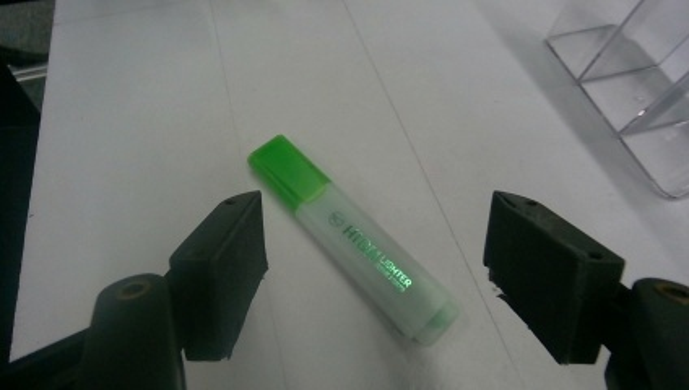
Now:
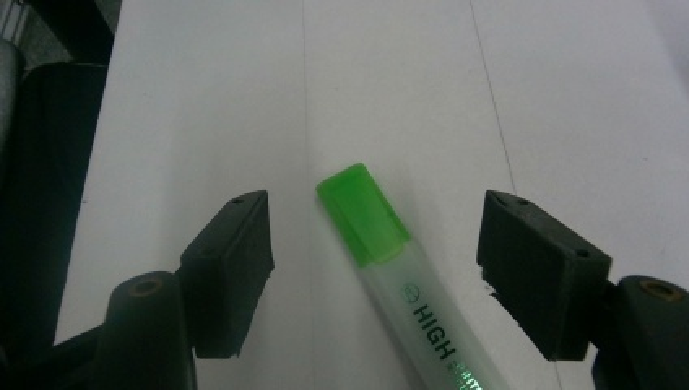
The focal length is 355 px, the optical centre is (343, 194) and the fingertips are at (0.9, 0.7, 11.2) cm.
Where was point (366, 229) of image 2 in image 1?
[293, 179]
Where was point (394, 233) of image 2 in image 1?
[315, 177]
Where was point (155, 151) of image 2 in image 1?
[96, 162]
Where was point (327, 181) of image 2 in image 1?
[255, 151]
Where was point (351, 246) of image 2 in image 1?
[284, 197]
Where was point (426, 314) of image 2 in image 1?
[352, 231]
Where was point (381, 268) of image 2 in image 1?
[310, 208]
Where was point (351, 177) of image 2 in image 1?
[274, 145]
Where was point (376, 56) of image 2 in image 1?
[283, 62]
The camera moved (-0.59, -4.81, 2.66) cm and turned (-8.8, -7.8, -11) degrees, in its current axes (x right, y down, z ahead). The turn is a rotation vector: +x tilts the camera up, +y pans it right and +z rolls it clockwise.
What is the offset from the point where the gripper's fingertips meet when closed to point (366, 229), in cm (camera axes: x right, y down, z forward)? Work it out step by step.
Match in image 1: (293, 179)
Lens distortion: small
With the camera's turn undone = (293, 179) rotated by (8.8, 7.8, 11) degrees = (350, 119)
Shift in y = 119 - 229 = -110 px
Pixels from centre = 119 - 194 = -75 px
Depth = (focal length × move down - pixels from centre × move ahead) / shift = (355 × (-4.81) - (-75) × 2.66) / (-110) = (-1707.55 - (-199.5)) / (-110) = -1508.05 / (-110) = 13.7 cm
Right of the camera = (x - centre x) × depth / focal length = (366 - 343) × 13.7 / 355 = 0.9 cm
Down from the camera = (y - centre y) × depth / focal length = (229 - 194) × 13.7 / 355 = 1.4 cm
From the fingertips = (right, down, depth) - fingertips = (0.9, 1.4, 13.7) - (0.9, 0.7, 11.2) = (0.0, 0.7, 2.5) cm
If I closed now, would that point be between the fingertips? no
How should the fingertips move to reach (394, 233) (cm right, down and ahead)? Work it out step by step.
Match in image 1: (315, 177)
Lens distortion: small
With the camera's turn undone = (315, 177) rotated by (8.8, 7.8, 11) degrees = (372, 121)
Shift in y = 121 - 233 = -112 px
Pixels from centre = 121 - 194 = -73 px
Depth = (focal length × move down - pixels from centre × move ahead) / shift = (355 × (-4.81) - (-73) × 2.66) / (-112) = (-1707.55 - (-194.18)) / (-112) = -1513.37 / (-112) = 13.5 cm
Right of the camera = (x - centre x) × depth / focal length = (394 - 343) × 13.5 / 355 = 1.9 cm
Down from the camera = (y - centre y) × depth / focal length = (233 - 194) × 13.5 / 355 = 1.5 cm
From the fingertips = (right, down, depth) - fingertips = (1.9, 1.5, 13.5) - (0.9, 0.7, 11.2) = (1.0, 0.8, 2.3) cm
If I closed now, would that point be between the fingertips? no
